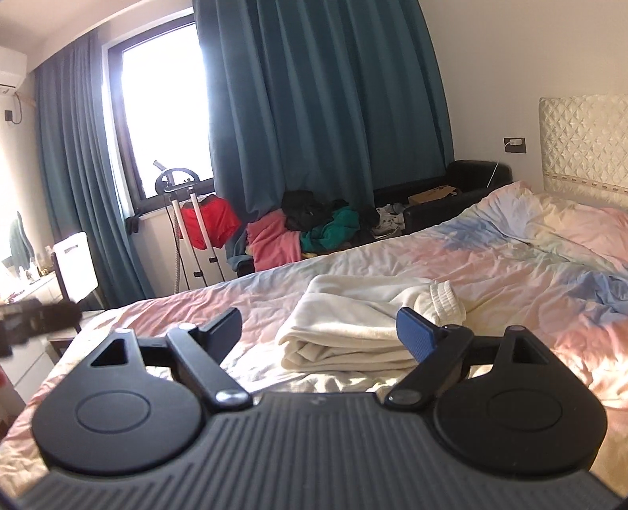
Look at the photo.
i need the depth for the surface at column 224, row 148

167.6cm.

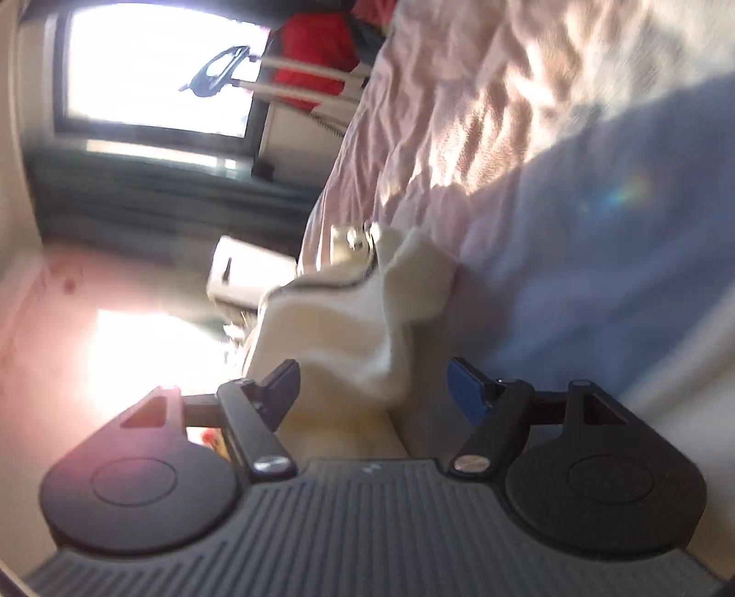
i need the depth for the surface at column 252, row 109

145.0cm.

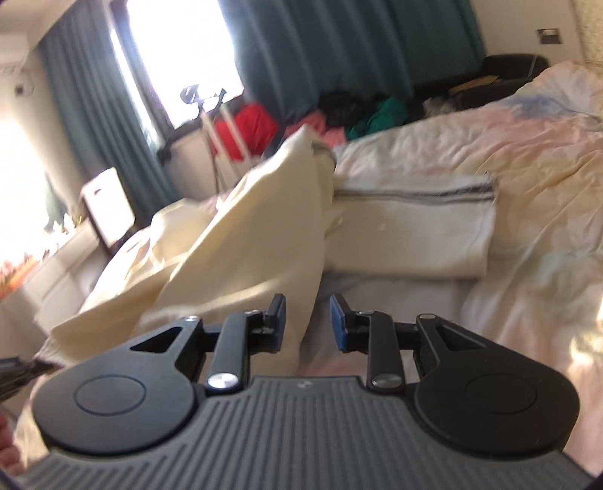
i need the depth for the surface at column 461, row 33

121.2cm.

